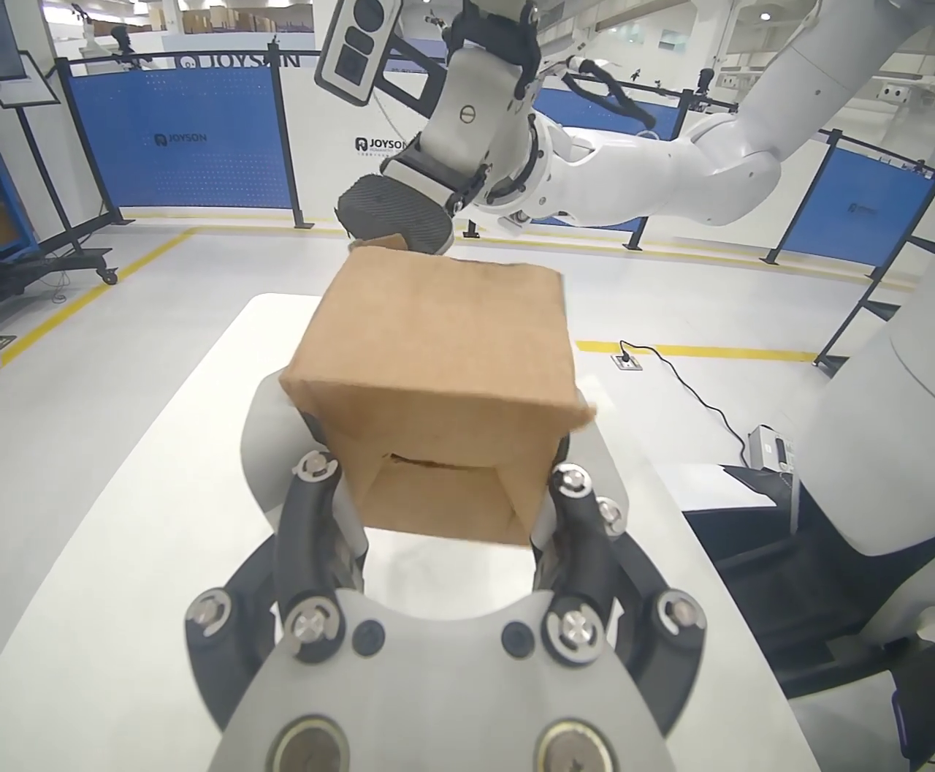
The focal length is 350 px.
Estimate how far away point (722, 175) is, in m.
0.33
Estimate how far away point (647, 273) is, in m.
2.65
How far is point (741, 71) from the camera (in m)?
3.62
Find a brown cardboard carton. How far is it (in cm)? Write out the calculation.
Location: (433, 371)
Opposite edges: (291, 363), (585, 423)
Apparent size = √((585 - 291)² + (423 - 363)²) = 300 px
Actual size ≈ 7.6 cm
Distance from the camera = focal length × actual size / apparent size = 350 × 7.6 / 300 = 8.9 cm
